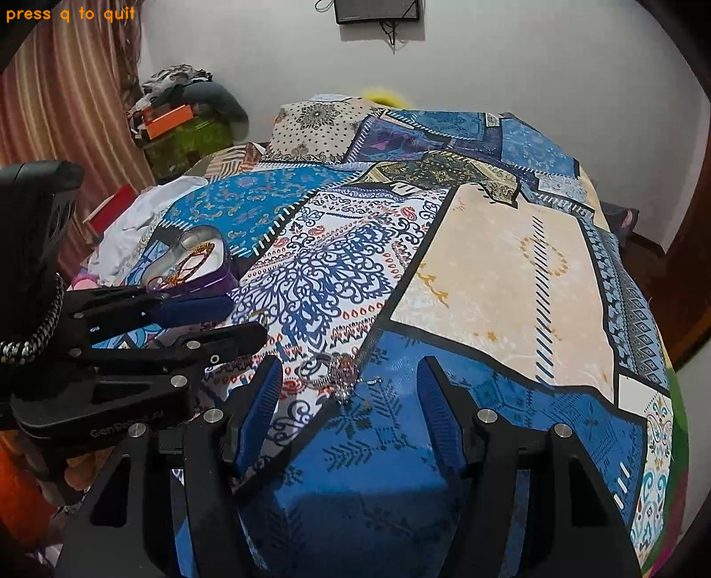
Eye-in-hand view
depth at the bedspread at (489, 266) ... 0.186 metres
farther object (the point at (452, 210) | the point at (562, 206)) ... the point at (562, 206)
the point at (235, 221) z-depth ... 0.318 metres
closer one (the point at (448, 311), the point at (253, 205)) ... the point at (448, 311)
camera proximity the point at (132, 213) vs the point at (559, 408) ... the point at (559, 408)
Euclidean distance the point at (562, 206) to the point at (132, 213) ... 1.126 metres
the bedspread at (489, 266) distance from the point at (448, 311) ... 0.066 metres
